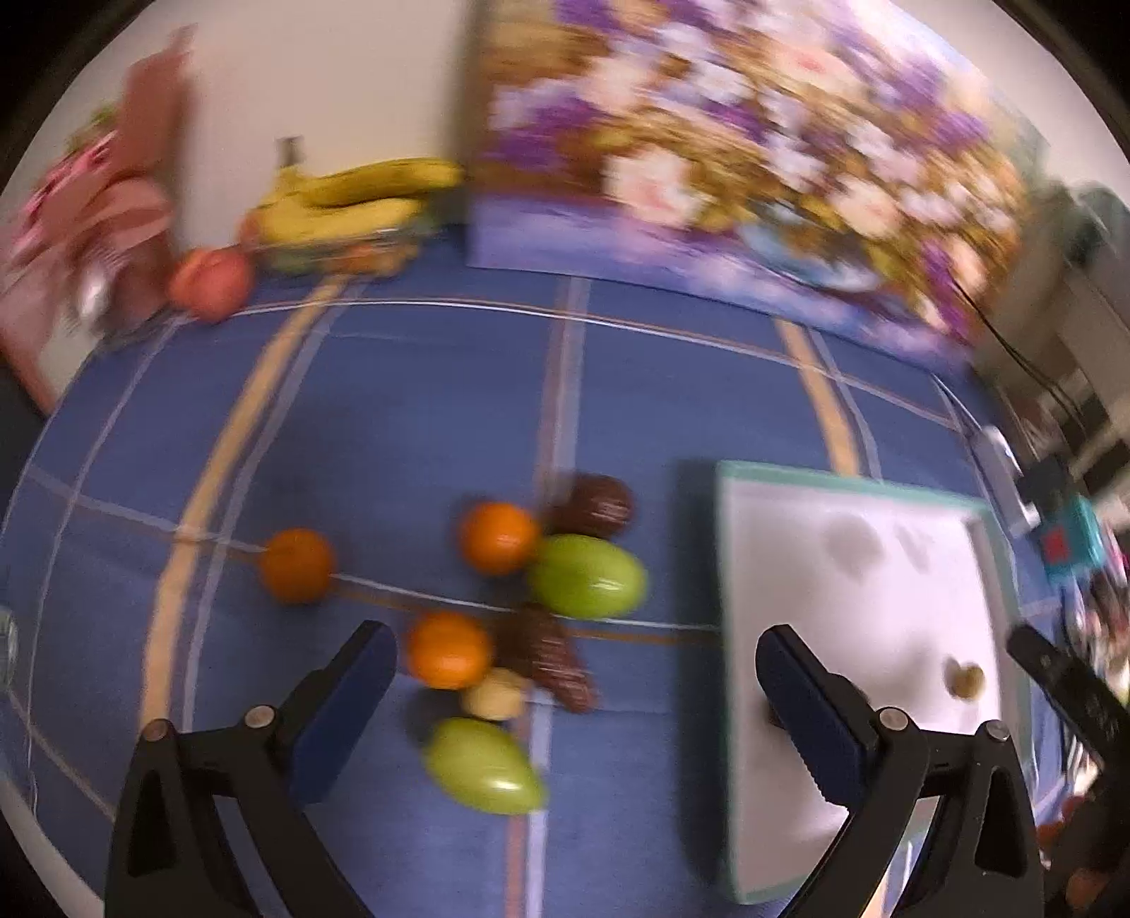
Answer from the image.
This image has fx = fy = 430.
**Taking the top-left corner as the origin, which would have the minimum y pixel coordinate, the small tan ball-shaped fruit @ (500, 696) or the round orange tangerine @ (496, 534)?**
the round orange tangerine

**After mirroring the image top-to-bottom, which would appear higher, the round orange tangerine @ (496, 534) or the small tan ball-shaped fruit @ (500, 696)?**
the small tan ball-shaped fruit

